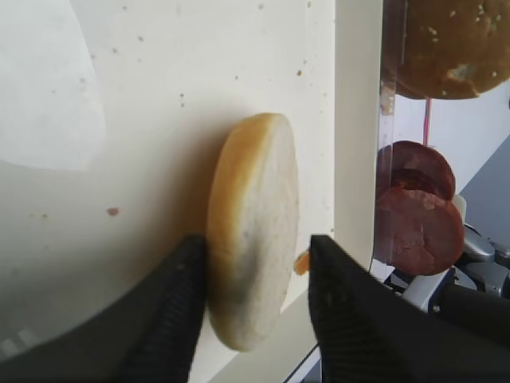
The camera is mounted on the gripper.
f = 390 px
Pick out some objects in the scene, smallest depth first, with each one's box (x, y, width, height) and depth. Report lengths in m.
- red salami slice: [375, 188, 89, 87]; 0.254 m
- red salami slice: [391, 141, 64, 59]; 0.280 m
- clear plastic container: [371, 0, 62, 282]; 0.339 m

